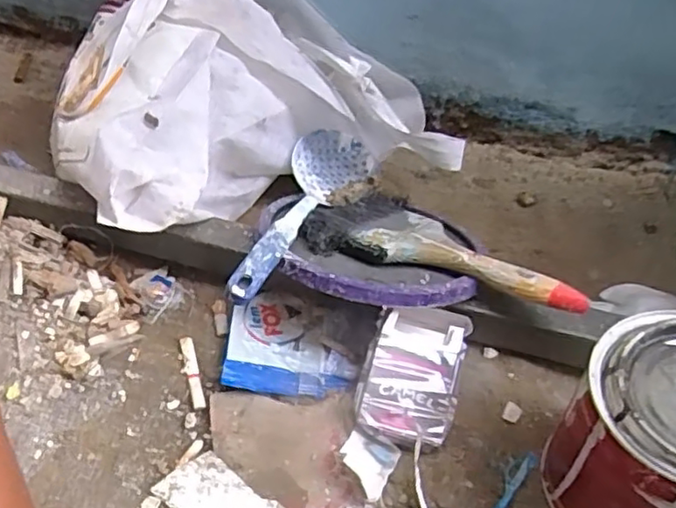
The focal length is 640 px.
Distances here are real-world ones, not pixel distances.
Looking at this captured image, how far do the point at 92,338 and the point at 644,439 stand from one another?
376 millimetres

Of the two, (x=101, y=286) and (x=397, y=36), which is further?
(x=397, y=36)

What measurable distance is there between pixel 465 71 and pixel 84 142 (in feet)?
1.170

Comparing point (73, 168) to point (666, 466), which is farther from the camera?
point (73, 168)

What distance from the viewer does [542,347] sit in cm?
48.5

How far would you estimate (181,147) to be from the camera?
0.518 m

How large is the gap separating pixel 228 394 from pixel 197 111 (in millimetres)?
228

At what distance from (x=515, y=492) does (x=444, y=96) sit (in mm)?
377

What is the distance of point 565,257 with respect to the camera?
0.597m

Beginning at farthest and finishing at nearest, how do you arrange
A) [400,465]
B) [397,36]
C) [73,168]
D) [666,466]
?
[397,36] > [73,168] > [400,465] > [666,466]

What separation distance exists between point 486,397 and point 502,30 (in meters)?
0.333

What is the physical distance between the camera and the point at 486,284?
0.481 meters

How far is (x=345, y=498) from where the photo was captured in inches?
16.75

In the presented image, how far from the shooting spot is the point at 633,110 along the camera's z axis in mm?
609

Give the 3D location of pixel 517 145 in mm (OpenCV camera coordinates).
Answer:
(174, -107, 669)

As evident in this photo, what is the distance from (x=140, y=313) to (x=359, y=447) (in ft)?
0.680

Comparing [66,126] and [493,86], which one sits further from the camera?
[493,86]

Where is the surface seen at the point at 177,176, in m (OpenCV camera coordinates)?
(-0.130, -0.061, 0.504)

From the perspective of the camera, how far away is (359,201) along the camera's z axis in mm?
566

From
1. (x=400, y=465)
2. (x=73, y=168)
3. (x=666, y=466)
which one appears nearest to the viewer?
(x=666, y=466)

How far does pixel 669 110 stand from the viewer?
601 millimetres

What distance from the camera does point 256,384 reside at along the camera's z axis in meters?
0.474

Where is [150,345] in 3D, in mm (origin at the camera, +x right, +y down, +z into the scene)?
(-147, 72, 487)
